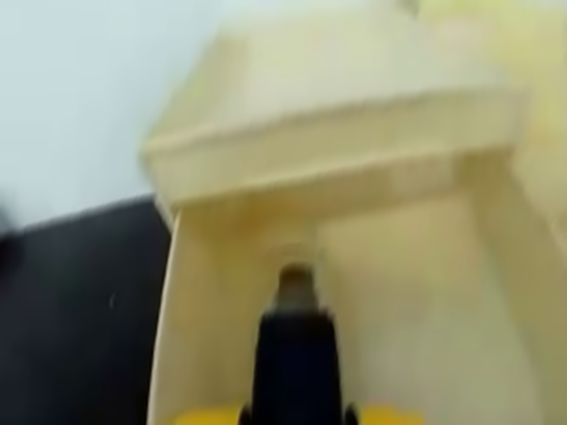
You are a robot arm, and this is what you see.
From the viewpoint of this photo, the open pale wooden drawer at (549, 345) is 10.1 cm away.
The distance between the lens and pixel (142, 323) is 25.3 cm.
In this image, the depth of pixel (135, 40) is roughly 28.2 cm.
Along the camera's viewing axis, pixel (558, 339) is 9.5 cm out.
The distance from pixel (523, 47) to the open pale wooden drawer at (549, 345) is 20.8 cm.
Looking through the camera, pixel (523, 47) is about 20.8 cm away.
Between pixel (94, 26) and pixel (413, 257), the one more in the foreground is pixel (413, 257).
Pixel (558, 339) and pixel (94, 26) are 36.6 cm apart.
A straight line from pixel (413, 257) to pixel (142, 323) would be 19.4 cm long.
